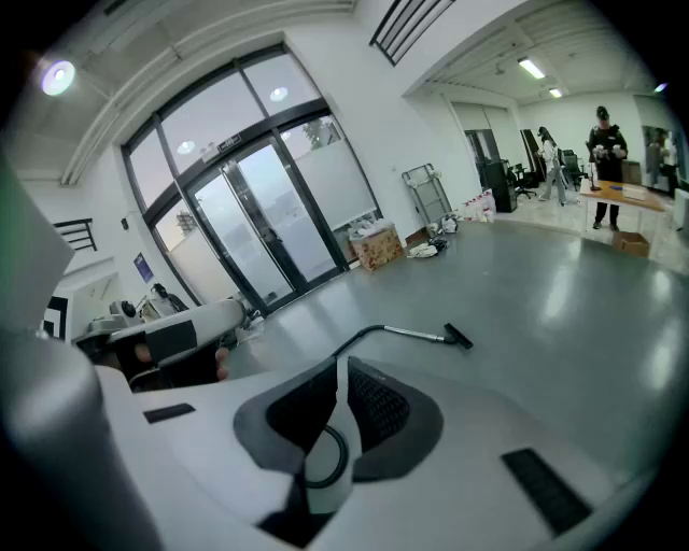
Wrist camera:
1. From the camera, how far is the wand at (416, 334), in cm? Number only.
107
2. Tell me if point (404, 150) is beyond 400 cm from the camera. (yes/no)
no
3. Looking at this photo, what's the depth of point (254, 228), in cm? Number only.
217
